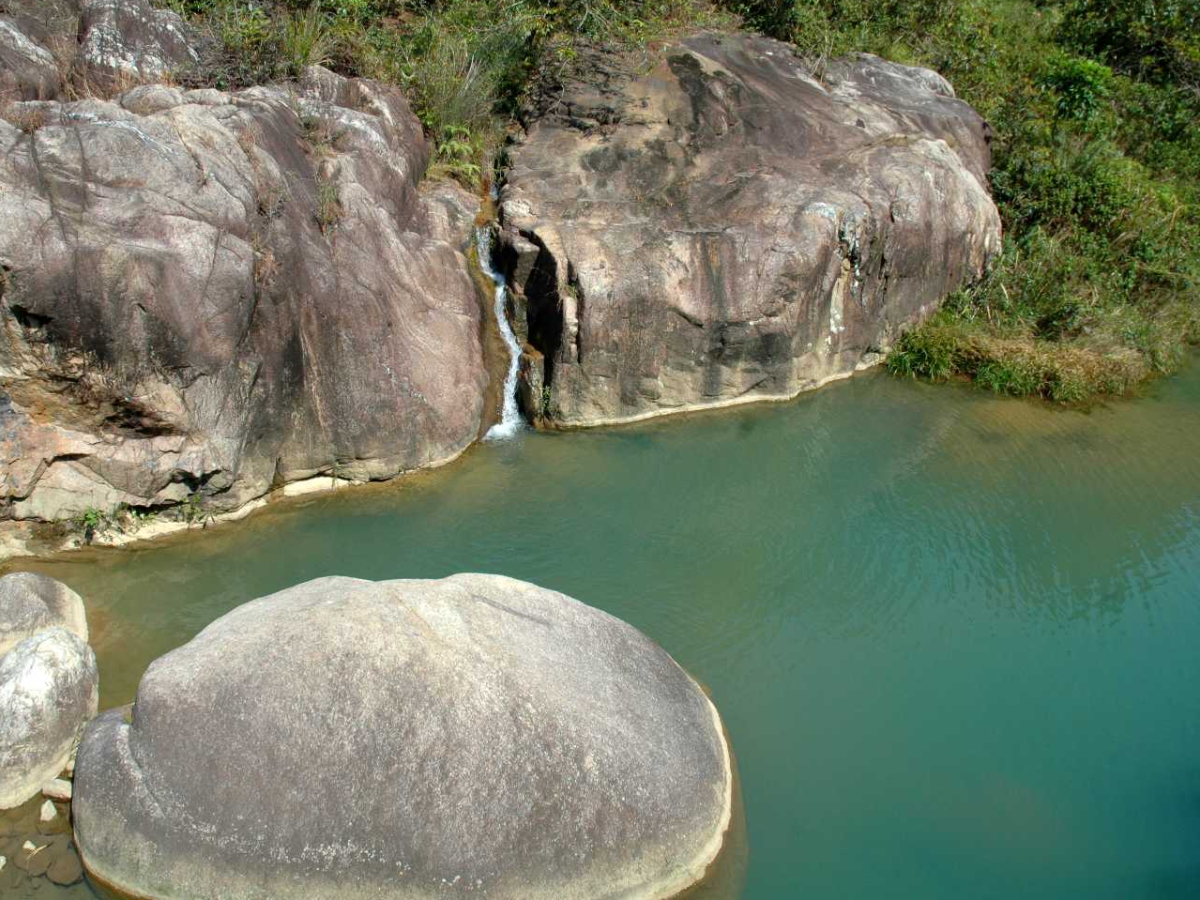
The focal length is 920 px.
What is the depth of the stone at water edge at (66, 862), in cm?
497.7
